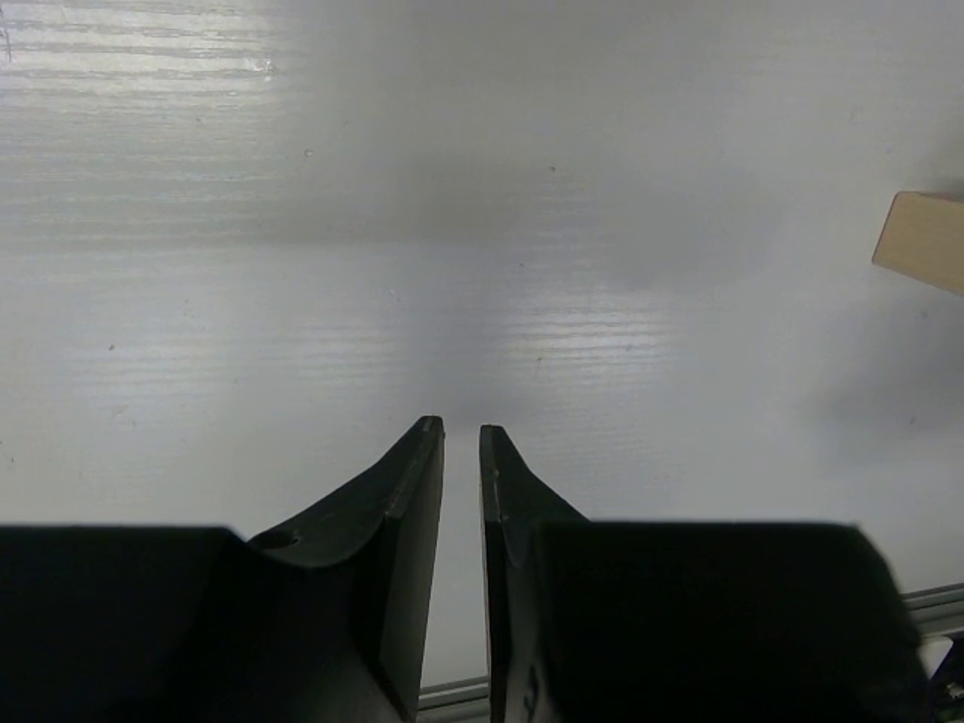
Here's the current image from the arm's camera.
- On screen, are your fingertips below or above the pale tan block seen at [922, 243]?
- Below.
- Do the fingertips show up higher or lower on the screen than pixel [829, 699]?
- Higher.
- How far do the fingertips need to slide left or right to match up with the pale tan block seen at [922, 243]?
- Right 17.5 centimeters.
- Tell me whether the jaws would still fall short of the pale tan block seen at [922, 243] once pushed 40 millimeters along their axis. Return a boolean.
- True
